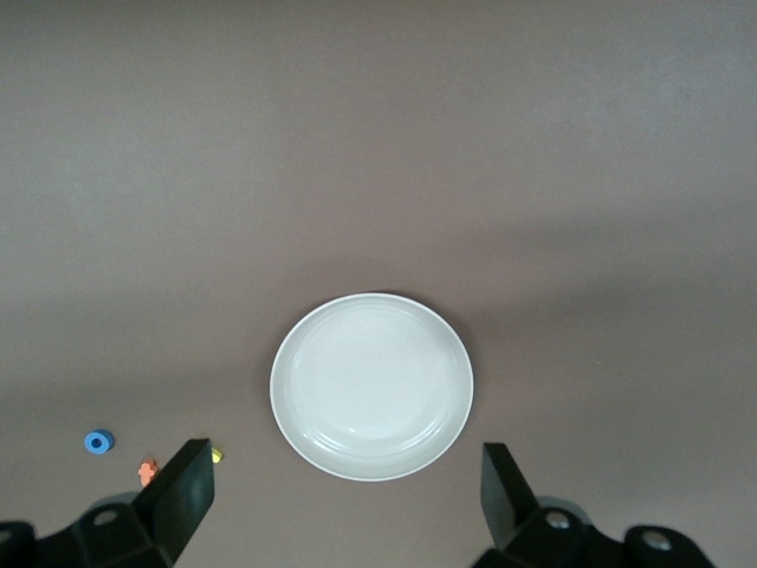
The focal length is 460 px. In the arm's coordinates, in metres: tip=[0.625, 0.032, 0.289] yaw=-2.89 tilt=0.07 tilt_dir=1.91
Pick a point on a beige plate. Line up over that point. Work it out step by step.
Beige plate: pixel (371, 387)
Going straight down, the gripper lands at: (364, 297)
Gap right in the image ≈ 0.004 m
Gap up in the image ≈ -0.099 m
Image right, in the arm's axes = (cos(yaw), sin(yaw)) = (cos(-2.89), sin(-2.89)) = (-0.969, -0.249)
Image up, in the arm's axes = (-sin(yaw), cos(yaw)) = (0.249, -0.969)
Move = gap right × image right + gap up × image up = 0.004 × (-0.969, -0.249) + (-0.099) × (0.249, -0.969) = (-0.029, 0.095) m
Goal = tip + move = (0.625, 0.032) + (-0.029, 0.095) = (0.596, 0.127) m
Distance to move = √((-0.029)² + 0.095²) = 0.099 m
Already lined up (within 0.02 m)? 0.099 ≥ 0.02, so no
